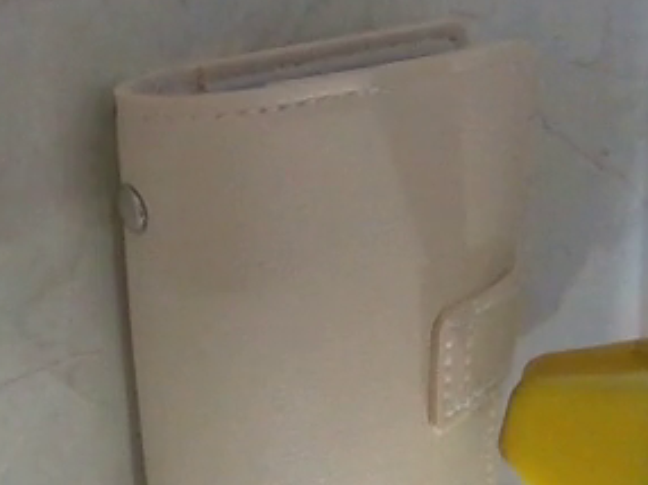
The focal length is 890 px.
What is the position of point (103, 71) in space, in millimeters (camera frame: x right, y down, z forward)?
(-30, -24, 119)

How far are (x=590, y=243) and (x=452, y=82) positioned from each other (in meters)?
0.13

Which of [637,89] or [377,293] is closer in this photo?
[377,293]

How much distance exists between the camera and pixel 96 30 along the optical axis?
117 mm

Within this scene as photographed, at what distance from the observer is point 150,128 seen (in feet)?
0.37

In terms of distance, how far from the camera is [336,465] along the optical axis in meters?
0.14

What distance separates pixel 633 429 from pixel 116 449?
7.9 centimetres

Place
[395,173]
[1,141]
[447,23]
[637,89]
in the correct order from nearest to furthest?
[1,141] → [395,173] → [447,23] → [637,89]

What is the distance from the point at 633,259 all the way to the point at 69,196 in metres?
0.21

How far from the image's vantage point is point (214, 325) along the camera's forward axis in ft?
0.40

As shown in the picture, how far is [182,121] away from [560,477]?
0.09 m

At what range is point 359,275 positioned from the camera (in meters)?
0.13

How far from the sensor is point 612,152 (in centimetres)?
25.7

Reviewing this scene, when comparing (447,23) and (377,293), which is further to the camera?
(447,23)

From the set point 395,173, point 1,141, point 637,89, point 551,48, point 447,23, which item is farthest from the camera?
point 637,89

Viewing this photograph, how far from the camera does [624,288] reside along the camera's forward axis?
0.29 metres

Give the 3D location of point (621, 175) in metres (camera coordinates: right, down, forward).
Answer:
(0.082, -0.019, 0.267)

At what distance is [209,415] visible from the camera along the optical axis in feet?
0.42

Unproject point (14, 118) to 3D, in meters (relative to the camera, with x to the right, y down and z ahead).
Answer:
(-0.040, -0.016, 0.110)

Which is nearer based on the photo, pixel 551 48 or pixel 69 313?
pixel 69 313

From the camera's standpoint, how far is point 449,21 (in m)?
0.18

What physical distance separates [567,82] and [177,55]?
4.97 inches
